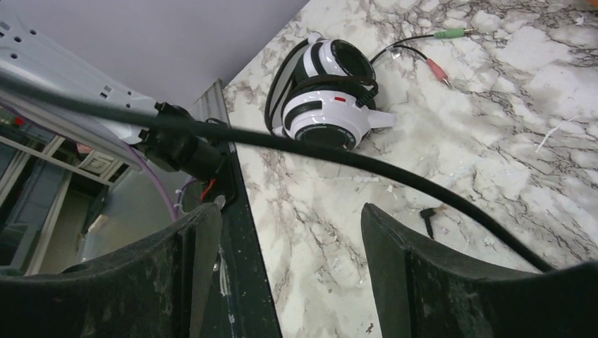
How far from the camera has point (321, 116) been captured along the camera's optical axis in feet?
0.99

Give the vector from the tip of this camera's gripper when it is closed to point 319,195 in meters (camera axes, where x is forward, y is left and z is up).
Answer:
(0.221, -0.028, -0.011)

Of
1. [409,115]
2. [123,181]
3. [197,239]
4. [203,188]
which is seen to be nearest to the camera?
[197,239]

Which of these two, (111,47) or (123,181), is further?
(123,181)

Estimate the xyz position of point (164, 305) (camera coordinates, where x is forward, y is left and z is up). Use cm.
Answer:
(8.9, 4.0, -4.0)

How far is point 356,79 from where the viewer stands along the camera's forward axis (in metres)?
0.31

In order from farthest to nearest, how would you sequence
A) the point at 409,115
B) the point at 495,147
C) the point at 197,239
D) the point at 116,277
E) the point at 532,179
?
1. the point at 409,115
2. the point at 495,147
3. the point at 532,179
4. the point at 197,239
5. the point at 116,277

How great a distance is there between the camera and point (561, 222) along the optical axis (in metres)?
0.21

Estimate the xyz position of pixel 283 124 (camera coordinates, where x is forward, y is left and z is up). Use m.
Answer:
(0.347, 0.019, 0.052)

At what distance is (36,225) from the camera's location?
190.0 cm

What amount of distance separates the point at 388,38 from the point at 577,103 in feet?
0.79

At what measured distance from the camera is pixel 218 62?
0.71 m

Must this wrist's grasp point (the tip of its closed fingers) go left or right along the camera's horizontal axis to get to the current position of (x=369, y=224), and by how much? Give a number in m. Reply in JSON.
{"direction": "right", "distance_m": 0.035}

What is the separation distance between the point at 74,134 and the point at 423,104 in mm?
710

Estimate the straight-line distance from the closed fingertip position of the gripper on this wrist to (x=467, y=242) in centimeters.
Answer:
17.5

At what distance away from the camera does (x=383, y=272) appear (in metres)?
0.11

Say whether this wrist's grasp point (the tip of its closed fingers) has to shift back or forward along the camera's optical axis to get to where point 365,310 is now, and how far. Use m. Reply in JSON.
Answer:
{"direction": "forward", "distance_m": 0.124}

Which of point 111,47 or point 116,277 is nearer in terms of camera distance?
point 116,277

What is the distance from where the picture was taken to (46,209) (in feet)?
6.62

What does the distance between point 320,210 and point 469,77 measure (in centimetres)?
21.3

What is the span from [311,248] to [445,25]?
0.31 meters

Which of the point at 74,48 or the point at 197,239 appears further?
the point at 74,48

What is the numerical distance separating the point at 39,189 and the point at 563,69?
2.72 meters

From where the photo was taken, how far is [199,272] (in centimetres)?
11.8

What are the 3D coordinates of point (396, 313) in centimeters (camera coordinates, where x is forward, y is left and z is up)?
(9.4, -3.0, -4.4)

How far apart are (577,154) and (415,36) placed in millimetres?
229

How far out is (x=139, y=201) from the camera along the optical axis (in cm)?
70.8
